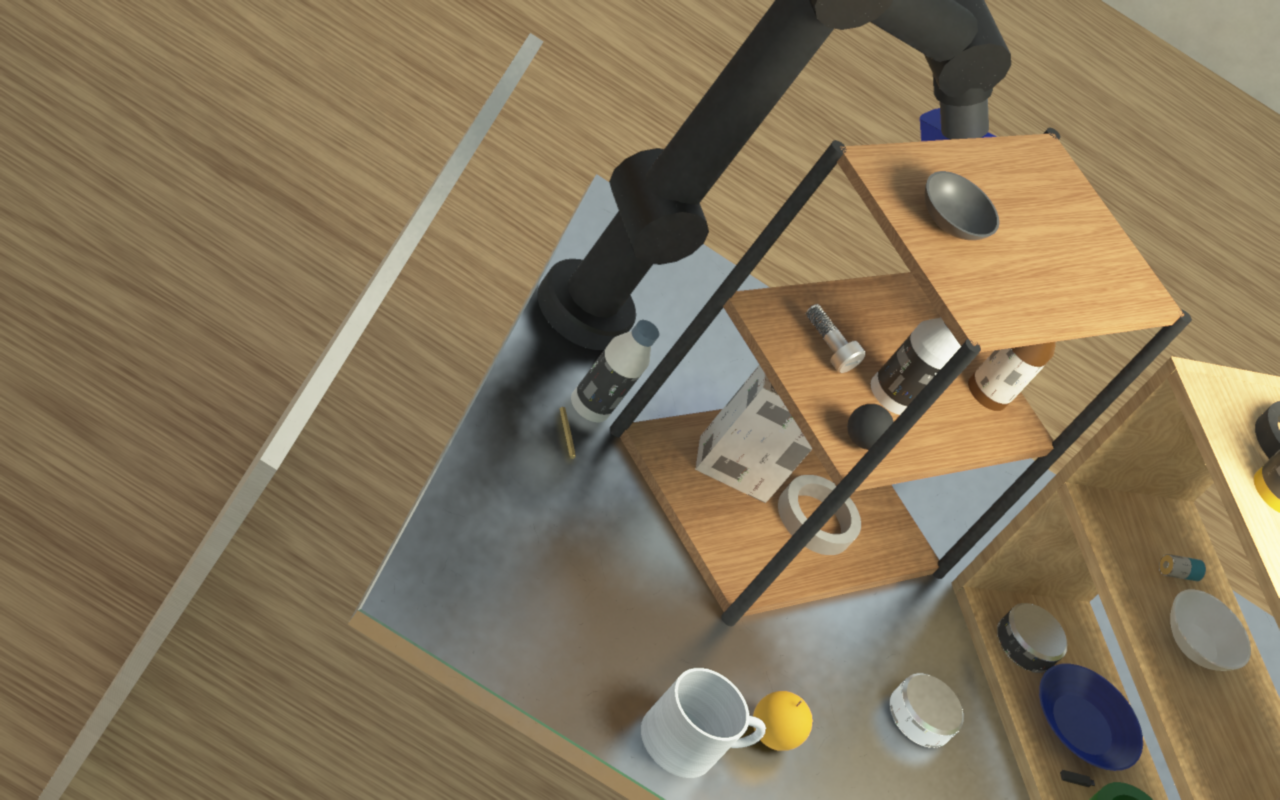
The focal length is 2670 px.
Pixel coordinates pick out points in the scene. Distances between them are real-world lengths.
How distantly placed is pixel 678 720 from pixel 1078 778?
58.8 cm

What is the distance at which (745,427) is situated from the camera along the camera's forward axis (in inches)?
123.40

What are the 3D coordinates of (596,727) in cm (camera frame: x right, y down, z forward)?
(-4.7, 35.1, 286.8)

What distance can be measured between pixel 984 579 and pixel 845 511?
0.200m

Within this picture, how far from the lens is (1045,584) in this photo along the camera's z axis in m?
3.341

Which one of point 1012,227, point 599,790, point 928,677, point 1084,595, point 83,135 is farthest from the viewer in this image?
point 83,135

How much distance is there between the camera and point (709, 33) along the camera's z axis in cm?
503.8

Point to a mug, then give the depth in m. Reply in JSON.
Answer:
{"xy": [697, 723], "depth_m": 2.940}

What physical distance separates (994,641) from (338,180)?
1.486 meters

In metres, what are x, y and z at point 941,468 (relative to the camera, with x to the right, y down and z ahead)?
(0.340, 0.077, 3.015)

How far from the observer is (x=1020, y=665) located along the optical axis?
10.648 feet

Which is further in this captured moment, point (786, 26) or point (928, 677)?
point (928, 677)

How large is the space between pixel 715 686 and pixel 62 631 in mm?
967

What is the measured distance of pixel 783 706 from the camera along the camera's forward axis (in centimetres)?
294.4

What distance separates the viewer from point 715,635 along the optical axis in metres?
3.049

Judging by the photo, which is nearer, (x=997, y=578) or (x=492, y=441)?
(x=492, y=441)

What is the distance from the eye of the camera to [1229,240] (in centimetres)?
551.3

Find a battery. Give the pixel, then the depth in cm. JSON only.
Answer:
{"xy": [1182, 567], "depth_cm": 312.8}

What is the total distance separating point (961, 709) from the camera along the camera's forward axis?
10.247 ft
